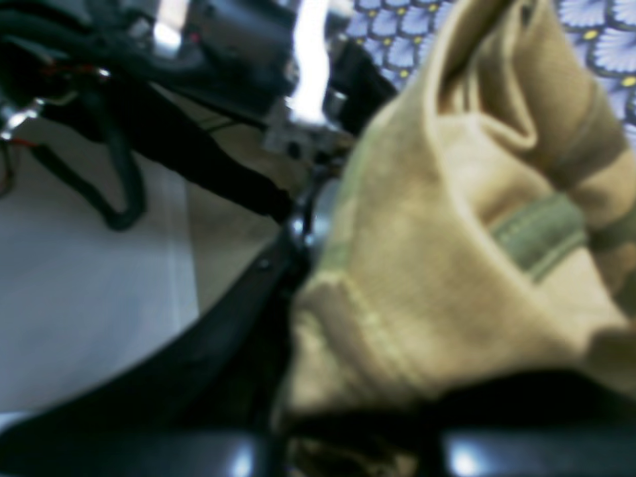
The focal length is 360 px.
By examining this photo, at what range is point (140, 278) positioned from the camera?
1747mm

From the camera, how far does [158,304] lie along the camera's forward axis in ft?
5.71

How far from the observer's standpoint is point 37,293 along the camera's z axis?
1493mm

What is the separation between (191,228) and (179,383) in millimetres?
1981

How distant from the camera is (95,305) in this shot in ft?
5.23

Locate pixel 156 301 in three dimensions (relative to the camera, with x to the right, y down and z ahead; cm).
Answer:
(-72.9, 29.0, 174.3)

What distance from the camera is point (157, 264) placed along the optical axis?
1821 millimetres

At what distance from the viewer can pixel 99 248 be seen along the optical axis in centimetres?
170.7

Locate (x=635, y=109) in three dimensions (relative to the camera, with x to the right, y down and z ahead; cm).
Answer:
(16.5, -6.7, 17.2)

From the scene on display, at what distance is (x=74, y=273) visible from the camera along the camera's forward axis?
1603mm

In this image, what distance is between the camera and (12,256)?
1.50 meters

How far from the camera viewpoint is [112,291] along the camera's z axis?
65.31 inches

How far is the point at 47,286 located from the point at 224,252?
671 mm

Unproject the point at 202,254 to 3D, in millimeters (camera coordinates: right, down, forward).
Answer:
(-552, 76, 1828)
